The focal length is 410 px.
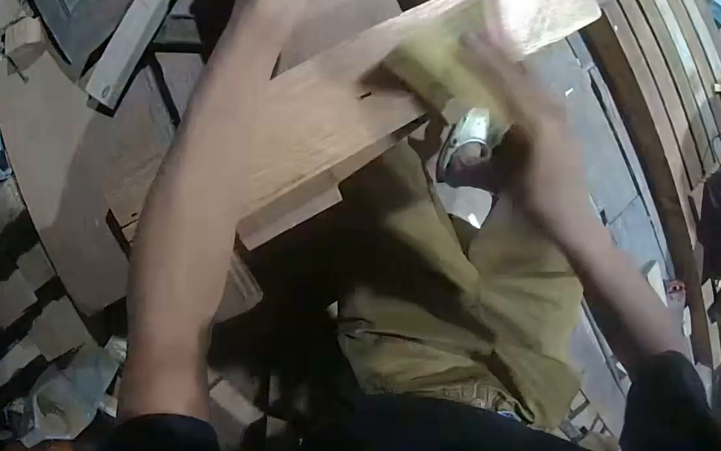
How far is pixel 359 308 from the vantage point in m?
0.481

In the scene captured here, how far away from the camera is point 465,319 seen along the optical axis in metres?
0.467

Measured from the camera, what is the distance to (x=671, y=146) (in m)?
0.970

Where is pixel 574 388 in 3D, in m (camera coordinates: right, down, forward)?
(0.280, 0.236, 0.466)

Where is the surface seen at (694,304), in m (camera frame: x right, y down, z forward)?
(1.353, 0.404, 1.233)

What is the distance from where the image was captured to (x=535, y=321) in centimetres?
47.5

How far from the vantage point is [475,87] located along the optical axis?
263 millimetres

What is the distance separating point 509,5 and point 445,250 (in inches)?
12.49

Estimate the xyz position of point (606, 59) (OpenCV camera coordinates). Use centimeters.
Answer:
(71.8, -46.4, 94.6)

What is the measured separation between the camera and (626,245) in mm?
1165

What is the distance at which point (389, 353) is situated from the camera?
18.07 inches

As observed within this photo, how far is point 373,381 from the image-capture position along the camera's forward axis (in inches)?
17.98

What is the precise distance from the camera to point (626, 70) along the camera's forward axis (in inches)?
36.25
